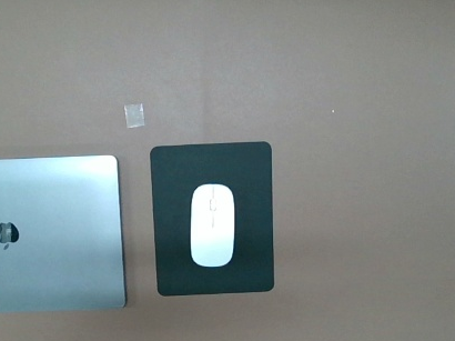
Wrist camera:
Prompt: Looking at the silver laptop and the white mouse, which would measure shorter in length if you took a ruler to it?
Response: the white mouse

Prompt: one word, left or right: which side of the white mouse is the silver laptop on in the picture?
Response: left

